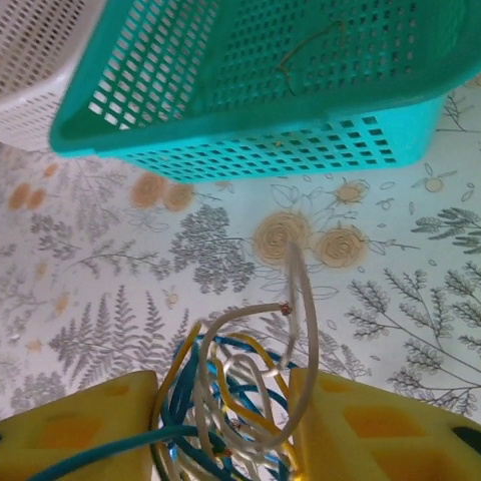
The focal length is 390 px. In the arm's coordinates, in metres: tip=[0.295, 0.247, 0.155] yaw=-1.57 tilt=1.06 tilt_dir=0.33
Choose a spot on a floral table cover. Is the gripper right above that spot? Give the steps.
Floral table cover: at (70, 271)
Spot straight below the gripper: (359, 429)
Offset right in the image ~ -0.237 m
Offset up in the image ~ 0.148 m
Image right, in the arm's axes = (cos(yaw), sin(yaw)) = (cos(-1.57), sin(-1.57)) = (0.001, -1.000)
Image up, in the arm's axes = (-sin(yaw), cos(yaw)) = (1.000, 0.001)
Move = offset right * image right + offset up * image up = -0.237 * (0.001, -1.000) + 0.148 * (1.000, 0.001) = (0.148, 0.237) m
Target = tip + move = (0.295, 0.247) + (0.148, 0.237) = (0.443, 0.484) m
Length of the move = sqrt(0.148**2 + 0.237**2) = 0.279 m
Lined up (within 0.02 m)? 0.279 >= 0.02, so no
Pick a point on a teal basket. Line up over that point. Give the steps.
Teal basket: at (194, 90)
Spot straight below the gripper: (359, 429)
Offset right in the image ~ -0.088 m
Offset up in the image ~ 0.286 m
Image right, in the arm's axes = (cos(yaw), sin(yaw)) = (cos(-1.57), sin(-1.57)) = (0.001, -1.000)
Image up, in the arm's axes = (-sin(yaw), cos(yaw)) = (1.000, 0.001)
Move = offset right * image right + offset up * image up = -0.088 * (0.001, -1.000) + 0.286 * (1.000, 0.001) = (0.286, 0.088) m
Target = tip + move = (0.295, 0.247) + (0.286, 0.088) = (0.581, 0.335) m
Length of the move = sqrt(0.286**2 + 0.088**2) = 0.299 m
Lined up already (within 0.02 m)? 0.299 >= 0.02, so no
